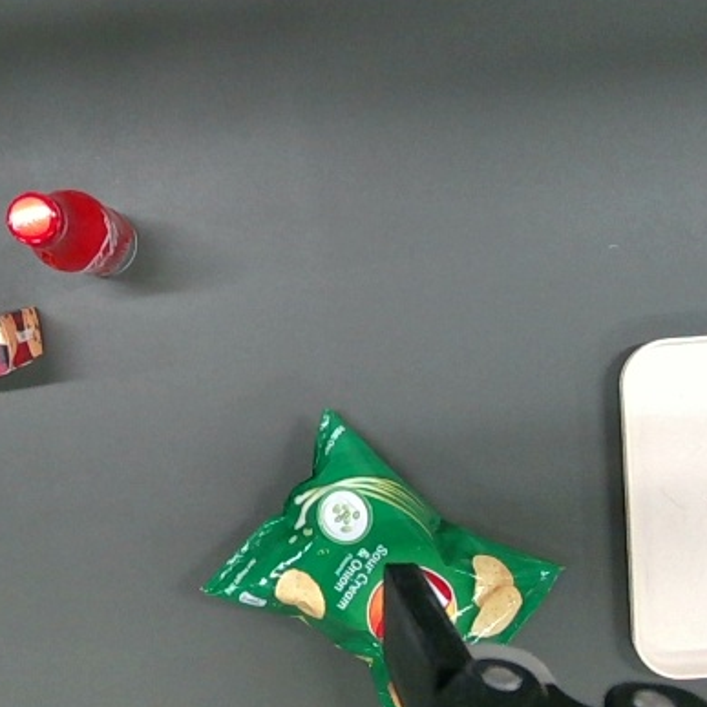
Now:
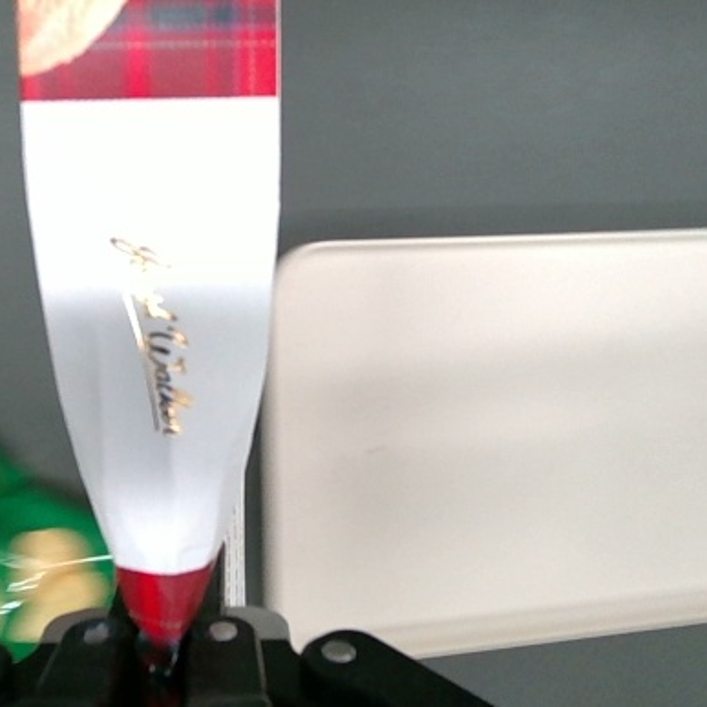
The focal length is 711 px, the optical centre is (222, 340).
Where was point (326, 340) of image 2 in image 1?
[656, 424]
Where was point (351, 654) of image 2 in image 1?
on the gripper
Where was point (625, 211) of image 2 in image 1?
out of view
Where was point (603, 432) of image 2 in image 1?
out of view
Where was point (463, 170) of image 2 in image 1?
out of view
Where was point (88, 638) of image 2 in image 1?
on the gripper
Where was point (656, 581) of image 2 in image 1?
out of view
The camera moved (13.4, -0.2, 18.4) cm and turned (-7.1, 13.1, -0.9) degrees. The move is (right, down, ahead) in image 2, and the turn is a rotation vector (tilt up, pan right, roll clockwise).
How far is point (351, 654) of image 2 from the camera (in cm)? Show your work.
Match in image 1: it moves with the camera, so can't triangulate
Depth by eye ≈ 10.7 cm
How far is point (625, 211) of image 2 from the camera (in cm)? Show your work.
Match in image 1: out of view, so can't triangulate
Depth by eye ≈ 40.3 cm
